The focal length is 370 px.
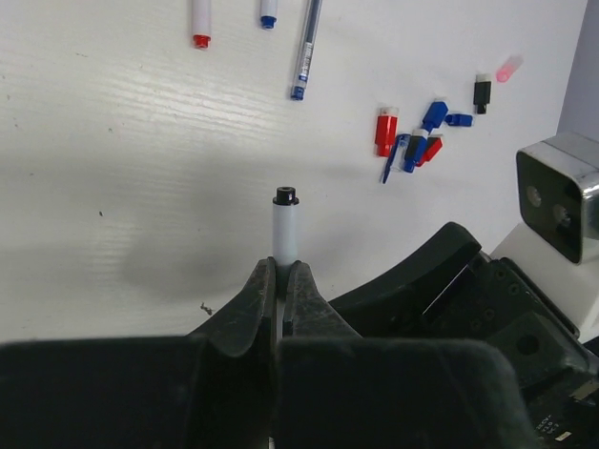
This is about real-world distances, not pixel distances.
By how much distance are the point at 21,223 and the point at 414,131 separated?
0.303 m

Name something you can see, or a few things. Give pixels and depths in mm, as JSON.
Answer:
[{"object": "table", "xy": [107, 138], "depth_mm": 194}, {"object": "pens", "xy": [306, 48], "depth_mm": 250}]

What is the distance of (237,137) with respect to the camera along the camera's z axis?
23.9 centimetres

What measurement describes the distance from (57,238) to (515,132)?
50.0 centimetres

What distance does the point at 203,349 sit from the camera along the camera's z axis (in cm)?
3.9

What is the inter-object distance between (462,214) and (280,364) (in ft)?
1.421

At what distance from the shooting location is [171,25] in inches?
7.96

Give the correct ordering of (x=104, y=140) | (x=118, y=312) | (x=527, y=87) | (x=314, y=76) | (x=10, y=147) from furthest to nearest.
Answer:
(x=527, y=87)
(x=314, y=76)
(x=118, y=312)
(x=104, y=140)
(x=10, y=147)

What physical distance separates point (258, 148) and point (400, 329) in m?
0.144

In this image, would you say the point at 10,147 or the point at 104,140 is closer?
the point at 10,147

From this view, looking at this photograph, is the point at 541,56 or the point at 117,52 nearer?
the point at 117,52

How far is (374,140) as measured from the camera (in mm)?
316

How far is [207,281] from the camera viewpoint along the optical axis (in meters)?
0.247

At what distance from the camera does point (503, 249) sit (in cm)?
17.2

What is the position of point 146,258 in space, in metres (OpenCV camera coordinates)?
(-0.090, 0.020, 0.219)

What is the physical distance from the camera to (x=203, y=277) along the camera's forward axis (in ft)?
0.802

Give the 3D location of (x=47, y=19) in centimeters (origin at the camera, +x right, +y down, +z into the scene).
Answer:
(-11.5, -9.4, 17.0)

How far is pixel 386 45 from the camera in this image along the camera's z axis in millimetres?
302
